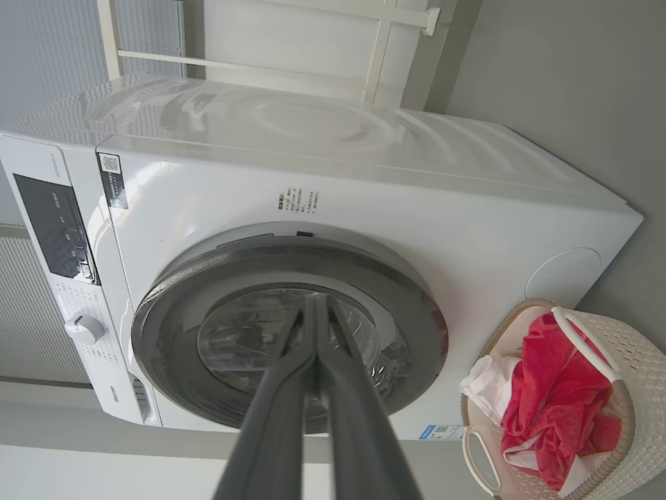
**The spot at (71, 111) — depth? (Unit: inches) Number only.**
18.3

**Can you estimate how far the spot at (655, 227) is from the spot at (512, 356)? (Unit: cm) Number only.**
25.3

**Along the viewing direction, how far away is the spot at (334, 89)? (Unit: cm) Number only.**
124.6

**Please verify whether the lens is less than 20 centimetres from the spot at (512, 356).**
No

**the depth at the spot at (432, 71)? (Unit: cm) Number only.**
111.4

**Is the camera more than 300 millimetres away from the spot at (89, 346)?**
Yes

